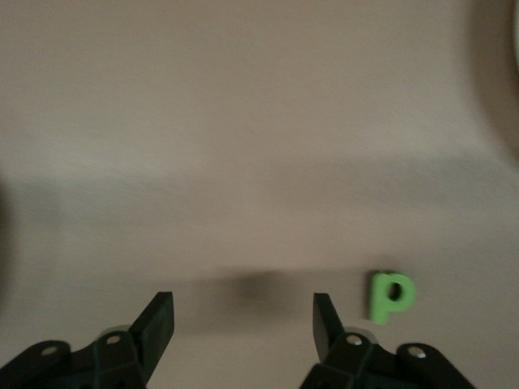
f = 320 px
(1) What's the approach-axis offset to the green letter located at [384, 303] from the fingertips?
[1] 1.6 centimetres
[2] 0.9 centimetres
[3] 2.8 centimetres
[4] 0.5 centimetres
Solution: [3] 2.8 centimetres
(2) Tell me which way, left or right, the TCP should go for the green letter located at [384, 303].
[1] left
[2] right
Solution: [2] right
